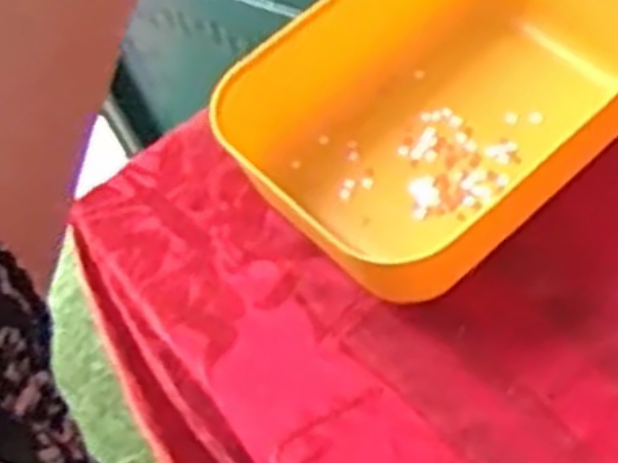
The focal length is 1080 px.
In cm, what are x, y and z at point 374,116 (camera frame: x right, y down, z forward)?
(3.4, -5.8, 55.4)

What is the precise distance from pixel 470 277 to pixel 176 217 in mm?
150

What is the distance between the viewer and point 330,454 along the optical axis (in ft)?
1.545

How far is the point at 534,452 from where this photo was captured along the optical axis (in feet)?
1.473

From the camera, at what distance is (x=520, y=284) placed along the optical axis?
1.611ft

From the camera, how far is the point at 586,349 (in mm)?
468

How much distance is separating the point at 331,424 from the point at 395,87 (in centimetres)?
18.1

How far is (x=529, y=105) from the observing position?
538mm

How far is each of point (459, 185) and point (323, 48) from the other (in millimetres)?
93

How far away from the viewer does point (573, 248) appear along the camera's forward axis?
1.626 ft

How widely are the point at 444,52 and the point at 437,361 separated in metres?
0.172

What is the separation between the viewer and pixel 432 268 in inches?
17.86

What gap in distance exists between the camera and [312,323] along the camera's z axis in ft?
1.653

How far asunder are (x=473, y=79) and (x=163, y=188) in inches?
6.51

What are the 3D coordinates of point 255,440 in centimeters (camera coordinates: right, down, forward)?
(-2.3, 9.3, 48.8)

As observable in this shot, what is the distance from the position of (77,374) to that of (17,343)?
4.379 feet

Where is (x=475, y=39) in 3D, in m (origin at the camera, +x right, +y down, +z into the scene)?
(0.086, -0.100, 0.557)

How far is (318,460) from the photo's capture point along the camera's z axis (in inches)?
18.56
